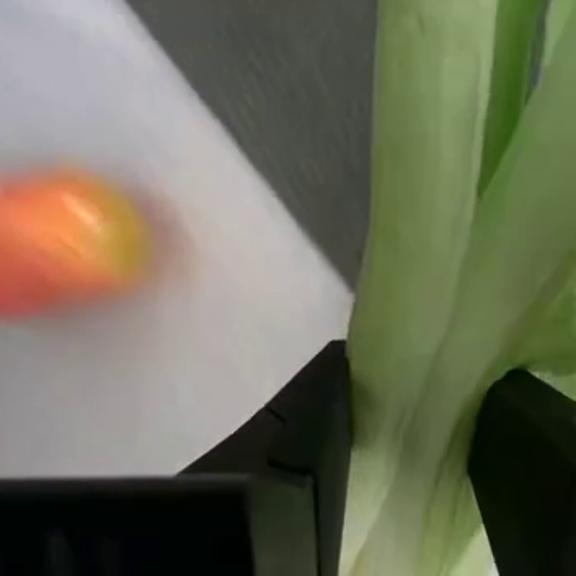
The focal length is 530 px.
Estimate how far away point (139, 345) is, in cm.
25.4
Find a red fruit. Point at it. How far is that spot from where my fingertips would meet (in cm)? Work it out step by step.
Where the fingertips would meet: at (412, 366), depth ≈ 10.9 cm
Red fruit: at (15, 248), depth ≈ 20.5 cm
Forward = object depth - fingertip depth = 20.5 - 10.9 = 9.6 cm
Right of the fingertips ≈ -14.7 cm
Down from the fingertips ≈ -3.0 cm
Distance = √(forward² + right² + down²) = √(9.6² + (-14.7)² + (-3.0)²) = 17.8 cm
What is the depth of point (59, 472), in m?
0.271
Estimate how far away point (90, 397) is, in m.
0.263
